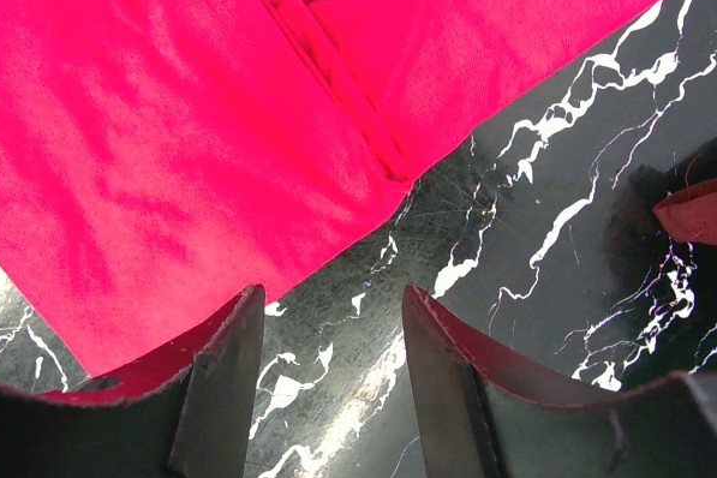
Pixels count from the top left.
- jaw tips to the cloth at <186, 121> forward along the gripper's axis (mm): 89
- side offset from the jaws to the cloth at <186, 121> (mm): left by 64
